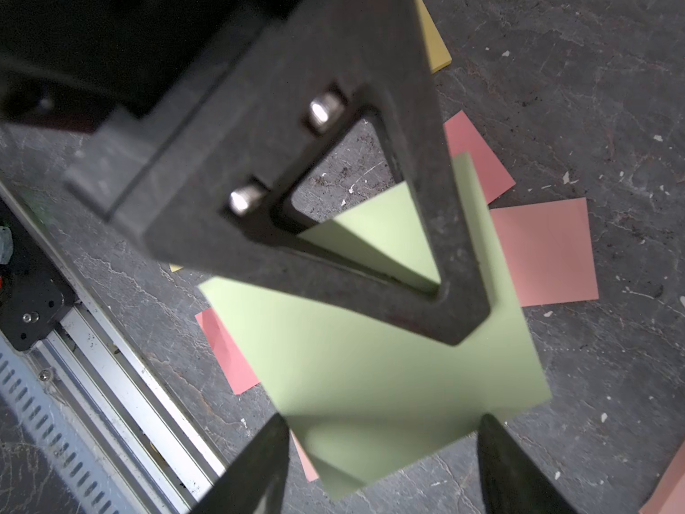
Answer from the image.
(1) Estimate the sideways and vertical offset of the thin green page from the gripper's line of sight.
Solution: left 0.3 centimeters, up 1.4 centimeters
